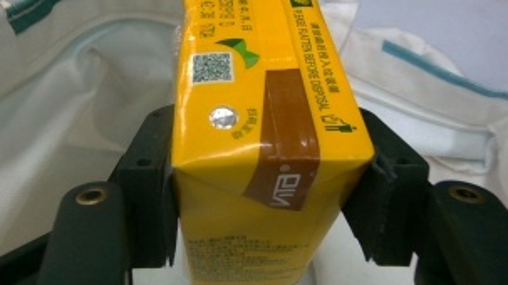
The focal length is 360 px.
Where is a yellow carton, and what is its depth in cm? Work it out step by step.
Position in the image: (274, 150)
Edge pixels: (173, 144), (369, 144)
Size in pixels = 369 - 173 = 196 px
Actual size: about 4.2 cm
Depth = focal length * actual size / size in pixels = 360 * 4.2 / 196 = 7.7 cm
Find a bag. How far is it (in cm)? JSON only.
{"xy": [7, 114], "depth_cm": 13.7}
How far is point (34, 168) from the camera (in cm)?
13.3
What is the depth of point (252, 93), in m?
0.083
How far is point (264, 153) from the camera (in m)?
0.074
